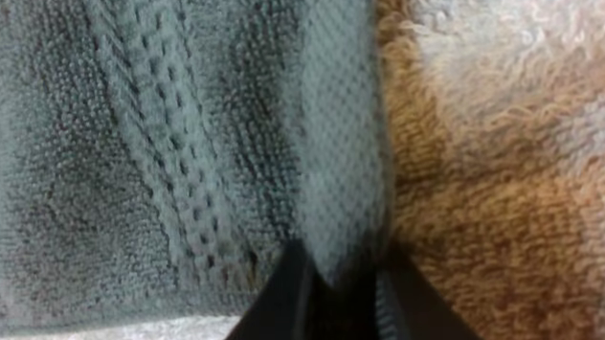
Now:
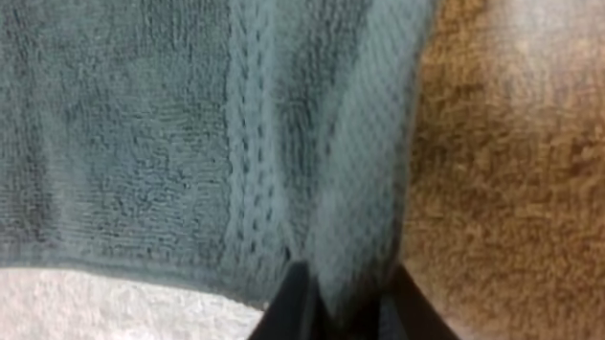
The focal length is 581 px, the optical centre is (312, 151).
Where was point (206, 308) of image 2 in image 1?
out of view
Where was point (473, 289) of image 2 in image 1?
out of view
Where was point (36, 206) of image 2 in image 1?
out of view
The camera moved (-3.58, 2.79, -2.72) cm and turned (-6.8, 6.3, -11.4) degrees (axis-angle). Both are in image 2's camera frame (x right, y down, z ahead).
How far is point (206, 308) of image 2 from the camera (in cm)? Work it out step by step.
Same point in image 1: out of view, so can't triangulate
Depth by eye ≈ 16.2 cm
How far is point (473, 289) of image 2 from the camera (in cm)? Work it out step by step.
Same point in image 1: out of view, so can't triangulate
Depth by eye ≈ 13.0 cm
